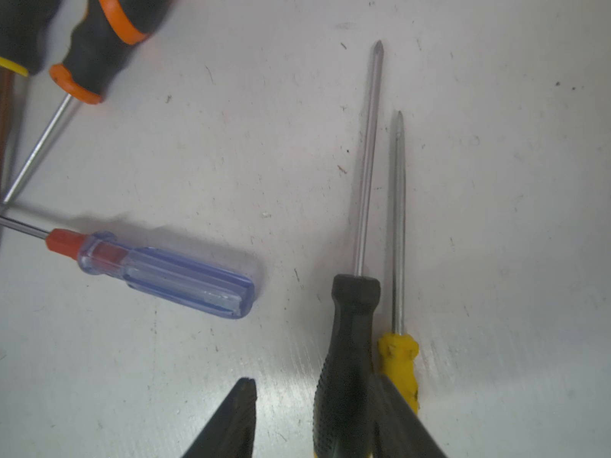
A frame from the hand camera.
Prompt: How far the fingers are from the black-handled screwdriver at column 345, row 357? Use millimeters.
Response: 21 mm

